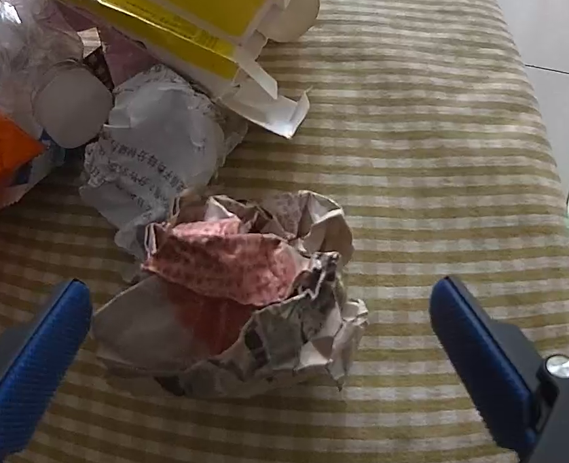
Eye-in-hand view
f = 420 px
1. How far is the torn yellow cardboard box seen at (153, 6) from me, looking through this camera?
Maybe 14.5 cm.
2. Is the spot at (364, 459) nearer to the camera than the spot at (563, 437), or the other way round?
The closer one is the spot at (563, 437).
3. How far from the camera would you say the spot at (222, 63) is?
Somewhere near 14.1 cm.
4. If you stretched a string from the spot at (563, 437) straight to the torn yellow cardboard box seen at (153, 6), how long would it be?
The distance is about 18.6 cm.
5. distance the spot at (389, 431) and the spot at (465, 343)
Close to 6.6 cm.
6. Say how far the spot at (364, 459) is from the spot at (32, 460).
Roughly 13.2 cm.
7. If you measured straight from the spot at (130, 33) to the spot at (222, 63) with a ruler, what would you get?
Just about 3.8 cm.
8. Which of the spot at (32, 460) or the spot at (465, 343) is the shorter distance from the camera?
The spot at (465, 343) is in front.
